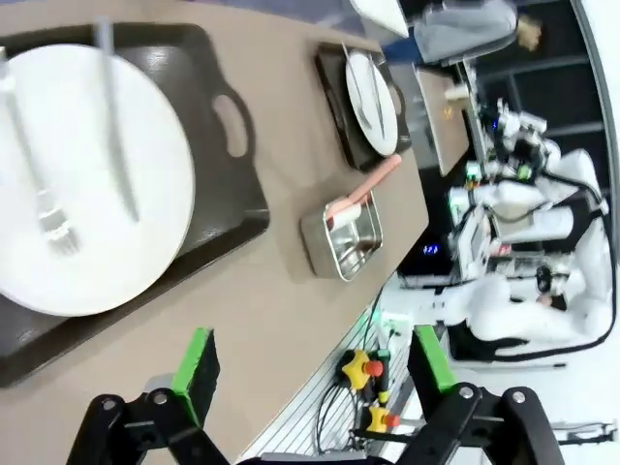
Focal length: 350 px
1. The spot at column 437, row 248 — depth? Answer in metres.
2.94 meters
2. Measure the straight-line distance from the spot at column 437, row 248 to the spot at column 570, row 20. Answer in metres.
3.01 meters
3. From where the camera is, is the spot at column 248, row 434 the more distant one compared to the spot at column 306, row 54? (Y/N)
N
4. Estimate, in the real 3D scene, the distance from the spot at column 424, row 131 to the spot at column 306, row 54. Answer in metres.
1.46 meters
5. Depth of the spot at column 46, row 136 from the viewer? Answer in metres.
0.24 meters
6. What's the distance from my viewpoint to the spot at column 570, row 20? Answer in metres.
2.50 meters
